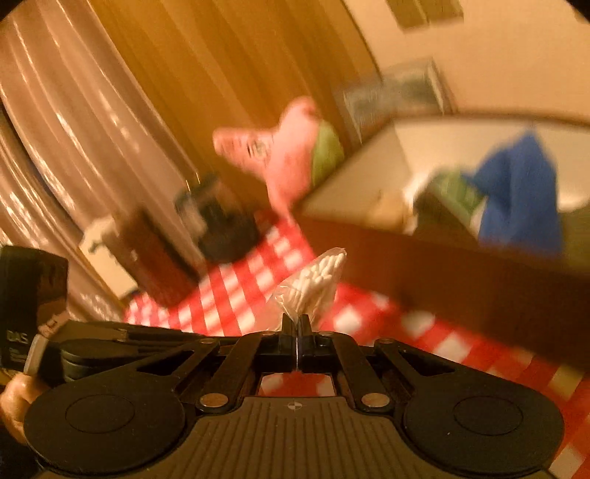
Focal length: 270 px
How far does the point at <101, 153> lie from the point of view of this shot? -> approximately 41.8in
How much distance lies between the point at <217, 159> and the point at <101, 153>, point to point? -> approximately 39.8in
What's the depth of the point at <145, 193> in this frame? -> approximately 49.4in
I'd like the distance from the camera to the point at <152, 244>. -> approximately 17.7in
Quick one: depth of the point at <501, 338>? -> approximately 7.1in
